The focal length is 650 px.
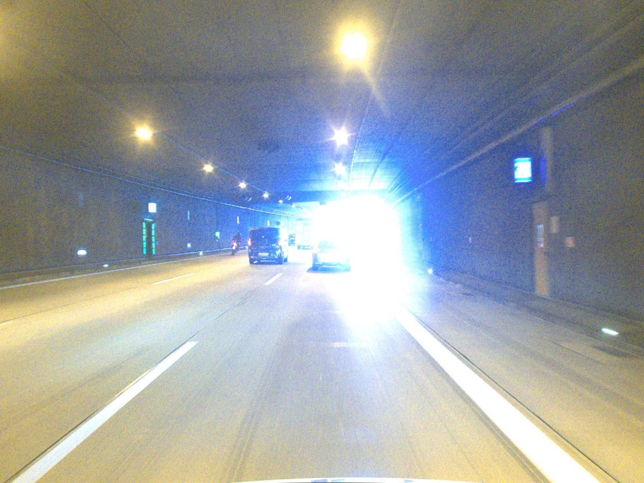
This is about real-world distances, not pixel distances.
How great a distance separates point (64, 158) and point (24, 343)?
18439mm

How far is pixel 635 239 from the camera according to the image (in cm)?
1115

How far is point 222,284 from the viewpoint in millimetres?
20777

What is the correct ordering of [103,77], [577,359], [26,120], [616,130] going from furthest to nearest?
[26,120]
[103,77]
[616,130]
[577,359]

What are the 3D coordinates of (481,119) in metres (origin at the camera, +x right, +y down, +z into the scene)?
(4.55, -3.30, 18.44)

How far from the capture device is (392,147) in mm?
27498

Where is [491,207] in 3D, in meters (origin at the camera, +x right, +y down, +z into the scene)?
(5.41, -1.04, 20.75)

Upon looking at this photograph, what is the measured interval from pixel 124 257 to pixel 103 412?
29663mm

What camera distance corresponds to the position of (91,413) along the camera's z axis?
5.65 meters

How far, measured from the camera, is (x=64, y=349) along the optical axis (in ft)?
29.1

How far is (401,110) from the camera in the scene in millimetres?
19793

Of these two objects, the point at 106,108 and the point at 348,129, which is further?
the point at 348,129

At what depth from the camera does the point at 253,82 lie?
1493cm

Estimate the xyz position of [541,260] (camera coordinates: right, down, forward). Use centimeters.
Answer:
(545, 44, 1610)

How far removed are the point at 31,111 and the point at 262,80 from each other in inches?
293

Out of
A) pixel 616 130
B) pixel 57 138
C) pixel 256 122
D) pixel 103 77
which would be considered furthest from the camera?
pixel 57 138

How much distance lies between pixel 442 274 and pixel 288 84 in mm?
11482

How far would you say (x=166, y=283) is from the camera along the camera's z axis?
21236 millimetres

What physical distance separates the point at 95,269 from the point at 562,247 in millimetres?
19644

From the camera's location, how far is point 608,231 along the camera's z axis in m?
12.1

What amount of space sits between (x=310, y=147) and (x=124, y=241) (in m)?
12.9

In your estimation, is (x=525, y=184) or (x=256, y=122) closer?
(x=525, y=184)

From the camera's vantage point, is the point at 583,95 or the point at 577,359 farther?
the point at 583,95
